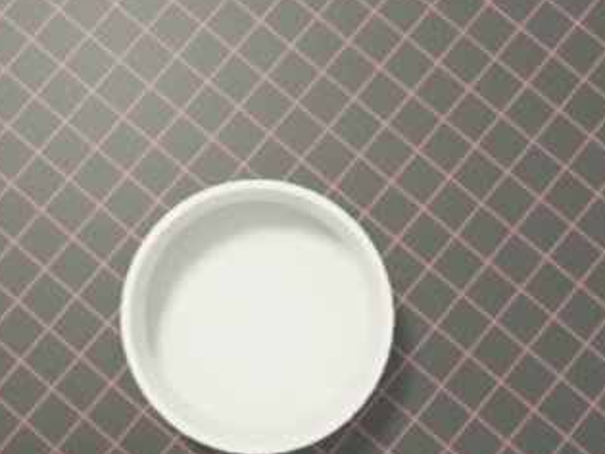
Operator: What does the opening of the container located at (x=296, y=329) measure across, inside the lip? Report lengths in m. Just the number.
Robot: 0.08
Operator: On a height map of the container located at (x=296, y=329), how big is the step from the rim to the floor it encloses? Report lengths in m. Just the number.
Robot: 0.03
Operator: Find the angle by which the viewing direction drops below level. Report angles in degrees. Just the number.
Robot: 85
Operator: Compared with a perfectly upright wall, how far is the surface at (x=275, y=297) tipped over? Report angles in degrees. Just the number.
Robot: 90
